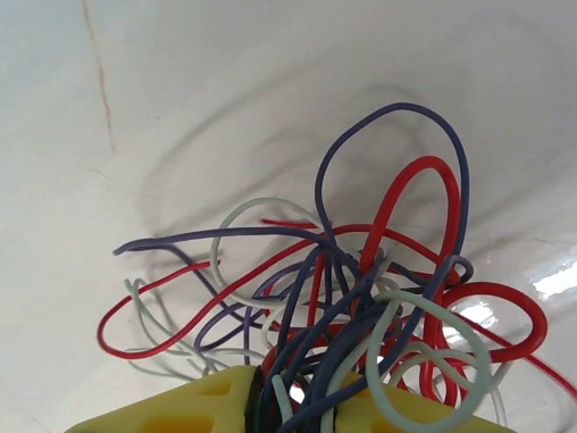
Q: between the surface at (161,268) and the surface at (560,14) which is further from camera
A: surface at (161,268)
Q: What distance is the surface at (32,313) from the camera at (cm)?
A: 18.4
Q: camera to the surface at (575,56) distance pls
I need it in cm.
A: 11.5
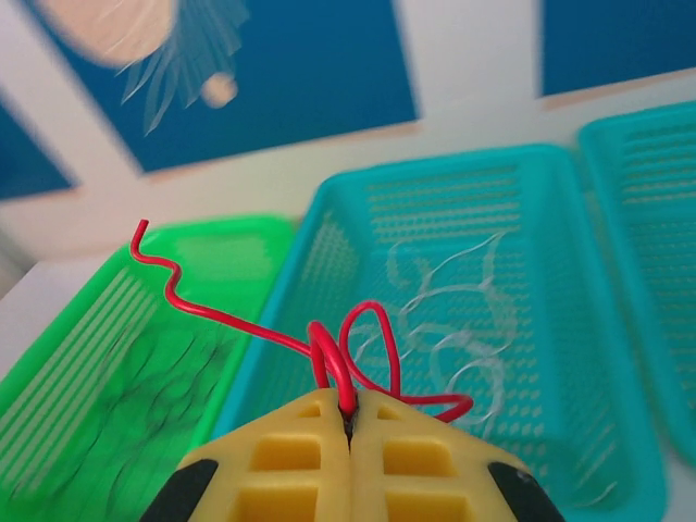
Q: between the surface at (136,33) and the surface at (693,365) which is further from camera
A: surface at (136,33)
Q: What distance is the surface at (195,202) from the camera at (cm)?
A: 64.3
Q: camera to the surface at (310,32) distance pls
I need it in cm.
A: 44.3
